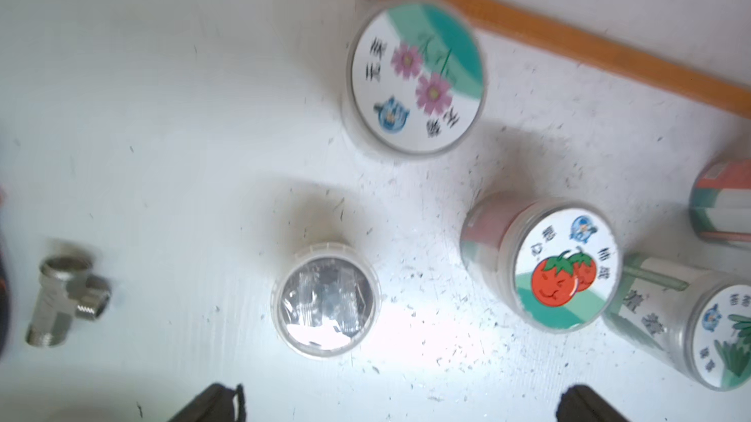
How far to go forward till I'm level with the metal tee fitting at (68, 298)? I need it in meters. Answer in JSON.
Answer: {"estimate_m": 0.113}
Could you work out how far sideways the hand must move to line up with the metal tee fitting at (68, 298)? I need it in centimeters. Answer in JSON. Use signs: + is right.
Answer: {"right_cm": -21.9}
